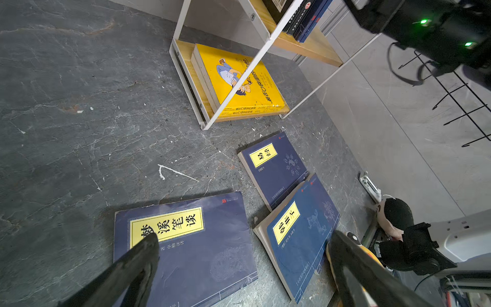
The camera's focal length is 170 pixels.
Question: If the robot picked up the yellow book at pixel (220, 66), would it need to carry it left or right to reach the navy book at pixel (297, 232)?
Answer: right

Question: Can you tell if the blue book at pixel (207, 265) is to the right of your hand?
Answer: No.

Question: Picture-wise, does getting the navy book at pixel (297, 232) to the yellow book at pixel (220, 66) require moving it down or up?
Answer: up

Question: Imagine the robot picked up the yellow book at pixel (220, 66) and placed it at the blue book at pixel (207, 265). Would it have moved the object closer to the camera or farther from the camera?
Answer: closer

Question: i'm wondering: would 8.8 in forward take the fingertips past the navy book at pixel (297, 232)?
Answer: Yes.

Question: Up or down: which image direction moves the gripper toward the blue book at pixel (207, 265)?
Answer: down

